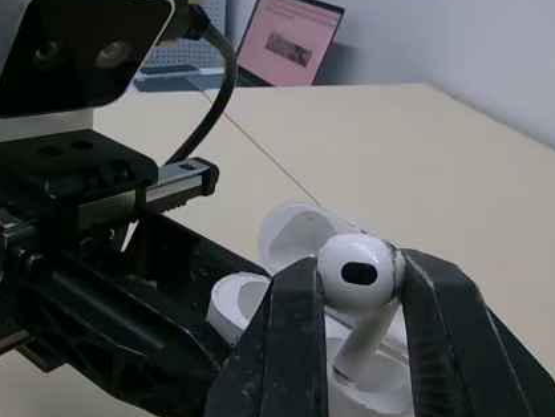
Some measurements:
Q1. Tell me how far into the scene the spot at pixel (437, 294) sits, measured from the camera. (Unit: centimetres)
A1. About 7.6 centimetres

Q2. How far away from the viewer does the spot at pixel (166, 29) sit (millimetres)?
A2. About 144 millimetres

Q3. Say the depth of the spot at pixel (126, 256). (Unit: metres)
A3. About 0.157 metres

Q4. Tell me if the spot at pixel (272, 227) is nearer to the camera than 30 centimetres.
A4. Yes

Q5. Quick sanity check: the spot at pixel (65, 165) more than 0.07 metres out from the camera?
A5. Yes

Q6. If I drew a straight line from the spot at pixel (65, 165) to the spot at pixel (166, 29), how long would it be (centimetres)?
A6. About 4.5 centimetres

